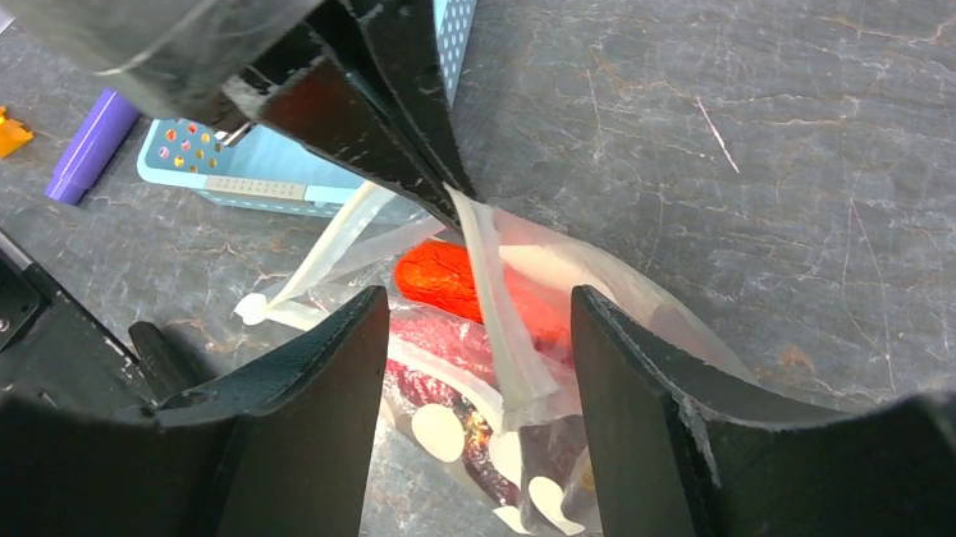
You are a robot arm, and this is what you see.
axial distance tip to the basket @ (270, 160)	27 centimeters
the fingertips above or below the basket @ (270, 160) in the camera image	Below
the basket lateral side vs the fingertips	Left
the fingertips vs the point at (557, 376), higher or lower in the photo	Higher
